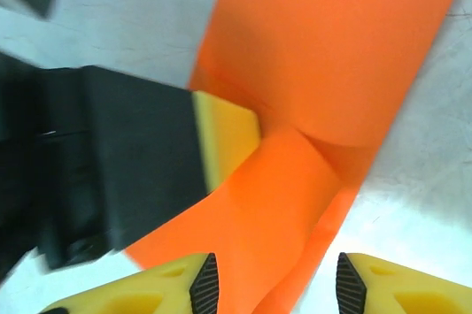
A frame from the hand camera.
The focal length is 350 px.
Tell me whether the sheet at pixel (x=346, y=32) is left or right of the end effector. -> Right
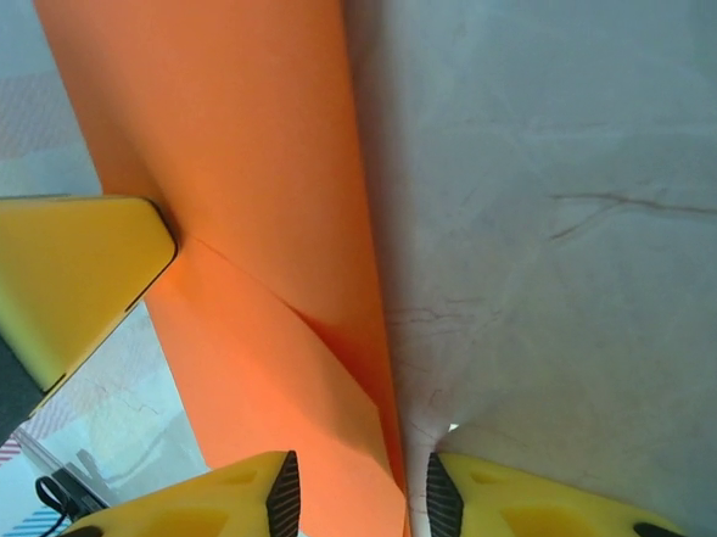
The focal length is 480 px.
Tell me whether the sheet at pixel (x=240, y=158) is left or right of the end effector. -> Left
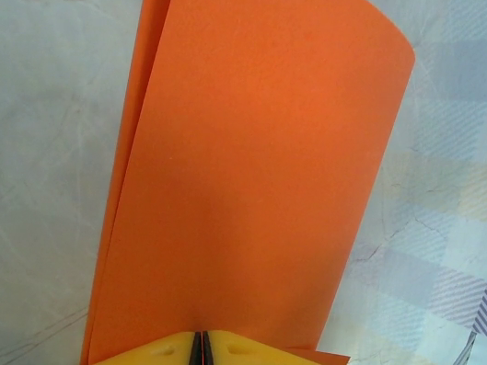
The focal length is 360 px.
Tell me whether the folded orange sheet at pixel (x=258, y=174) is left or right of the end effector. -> Right
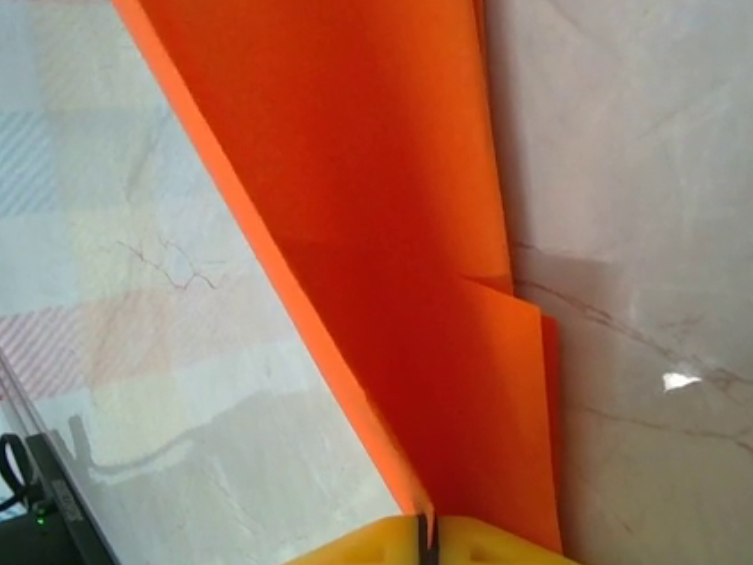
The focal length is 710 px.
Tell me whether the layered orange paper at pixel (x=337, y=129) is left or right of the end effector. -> Left
